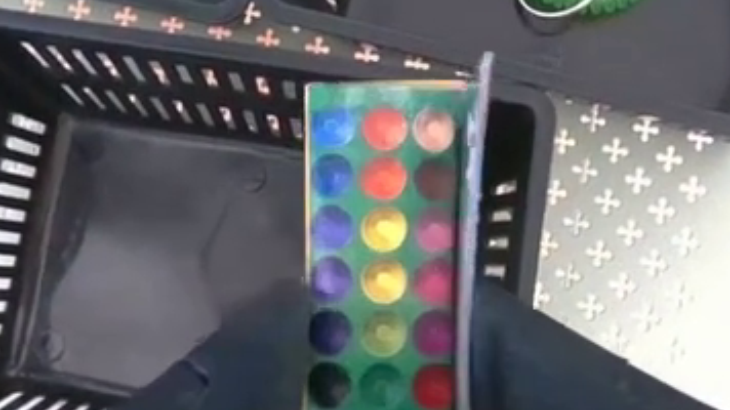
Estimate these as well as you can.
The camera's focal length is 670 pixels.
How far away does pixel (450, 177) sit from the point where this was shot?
3.9 inches

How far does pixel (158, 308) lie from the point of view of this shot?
8.1 inches

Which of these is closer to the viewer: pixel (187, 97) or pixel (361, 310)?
Pixel (361, 310)

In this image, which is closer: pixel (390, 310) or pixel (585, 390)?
Pixel (585, 390)

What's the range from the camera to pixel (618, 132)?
8.1 inches

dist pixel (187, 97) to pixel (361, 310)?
4.2 inches

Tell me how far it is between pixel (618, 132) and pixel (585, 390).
6.0 inches

